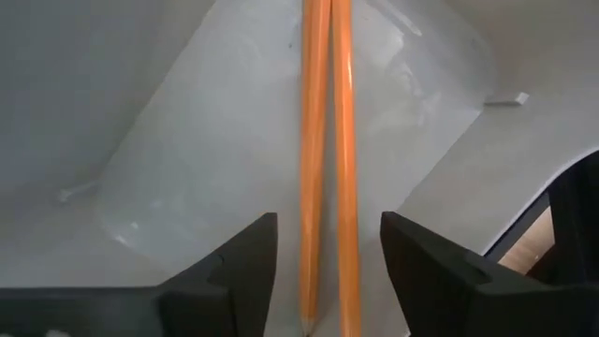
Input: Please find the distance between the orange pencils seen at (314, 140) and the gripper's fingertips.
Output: 44 millimeters
